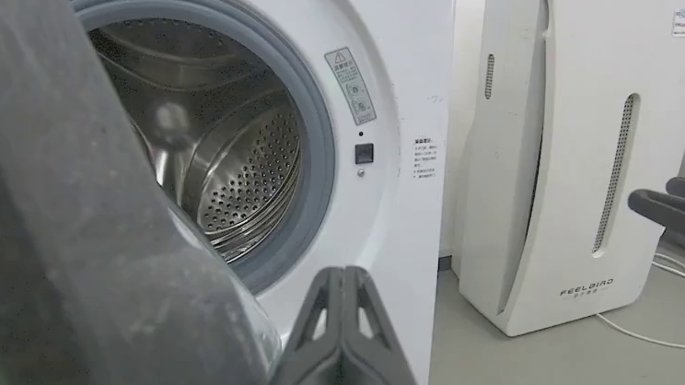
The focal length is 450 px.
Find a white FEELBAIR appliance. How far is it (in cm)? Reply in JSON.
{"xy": [586, 119], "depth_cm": 76.0}
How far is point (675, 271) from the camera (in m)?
1.204
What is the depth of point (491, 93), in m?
0.854
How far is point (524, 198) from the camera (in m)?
0.851
